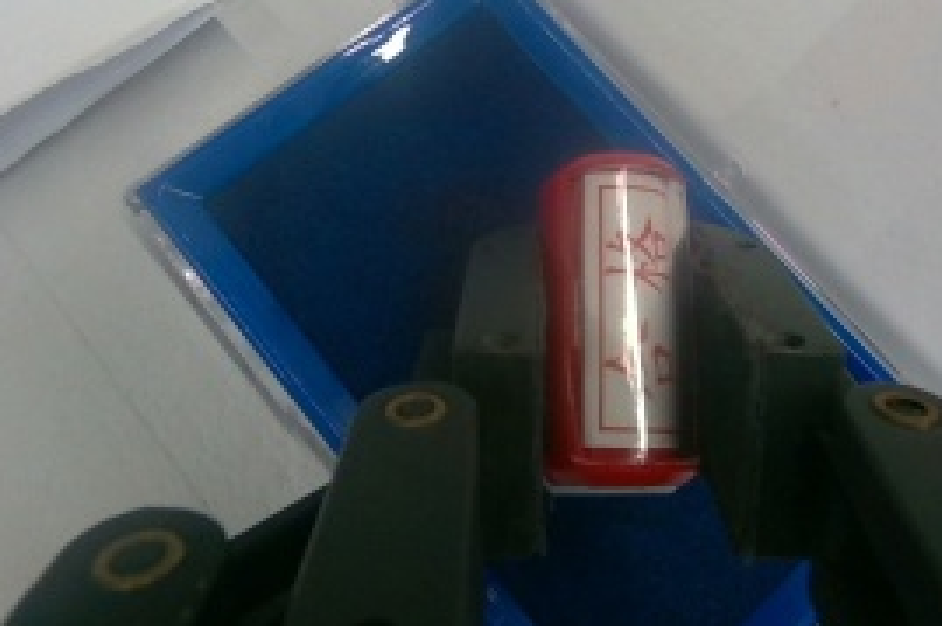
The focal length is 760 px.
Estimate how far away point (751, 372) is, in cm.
7.4
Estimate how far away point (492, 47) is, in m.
0.151
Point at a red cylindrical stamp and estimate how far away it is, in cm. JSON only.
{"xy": [614, 222], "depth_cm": 9.4}
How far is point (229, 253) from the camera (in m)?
0.134
